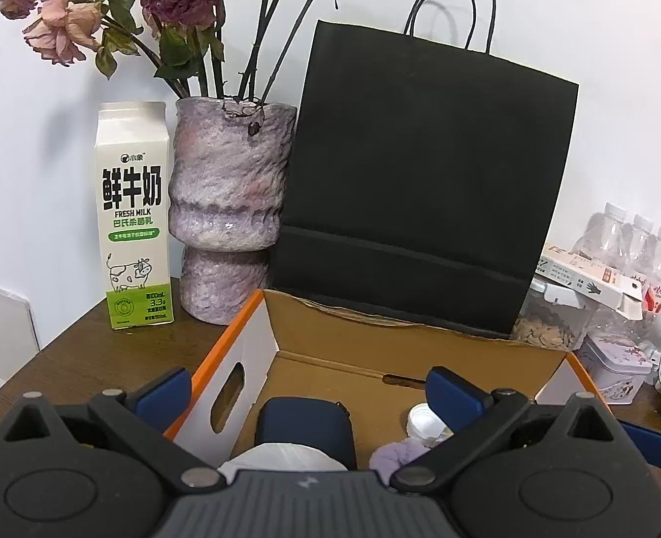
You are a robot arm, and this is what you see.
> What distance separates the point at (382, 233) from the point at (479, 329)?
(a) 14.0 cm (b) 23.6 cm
(a)
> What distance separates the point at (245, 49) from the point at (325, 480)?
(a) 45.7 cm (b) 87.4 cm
(a)
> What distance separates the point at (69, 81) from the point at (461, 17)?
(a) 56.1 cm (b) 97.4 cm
(a)
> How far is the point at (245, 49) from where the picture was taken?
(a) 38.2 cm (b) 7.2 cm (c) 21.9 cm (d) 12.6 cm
(a)
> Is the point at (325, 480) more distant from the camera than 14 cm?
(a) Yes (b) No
(b)
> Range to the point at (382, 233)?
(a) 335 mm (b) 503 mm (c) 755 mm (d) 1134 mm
(a)
